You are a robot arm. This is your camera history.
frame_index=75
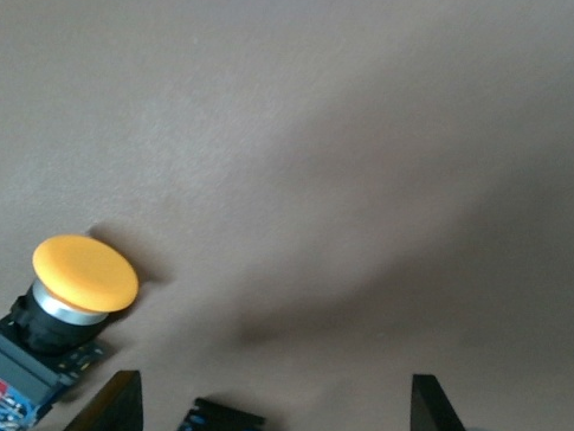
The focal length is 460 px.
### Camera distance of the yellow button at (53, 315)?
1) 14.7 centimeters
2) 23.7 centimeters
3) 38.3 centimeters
1) 14.7 centimeters

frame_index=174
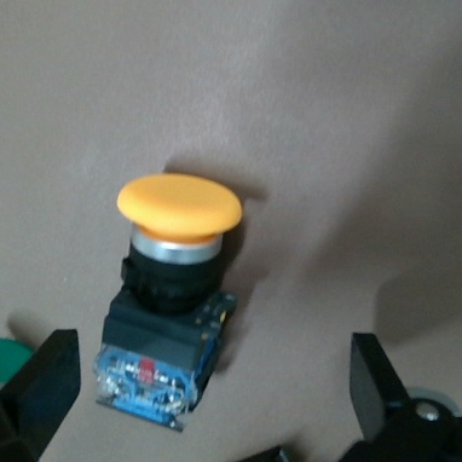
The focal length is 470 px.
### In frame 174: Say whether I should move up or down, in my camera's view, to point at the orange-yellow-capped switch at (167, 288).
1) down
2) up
2) up

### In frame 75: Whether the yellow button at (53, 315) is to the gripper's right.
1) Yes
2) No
2) No

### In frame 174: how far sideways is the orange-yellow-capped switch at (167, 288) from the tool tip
left by 1.2 centimeters

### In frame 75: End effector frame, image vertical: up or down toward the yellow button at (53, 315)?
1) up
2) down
1) up

